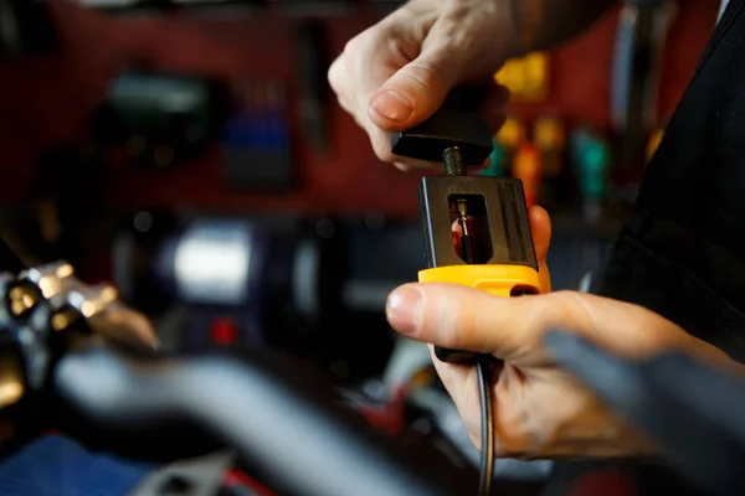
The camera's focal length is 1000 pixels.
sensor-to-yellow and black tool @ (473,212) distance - 36.2 centimetres.
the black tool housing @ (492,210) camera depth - 34.9 centimetres.
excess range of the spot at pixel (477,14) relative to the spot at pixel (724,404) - 20.4 centimetres.
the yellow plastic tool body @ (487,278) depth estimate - 32.9 centimetres.
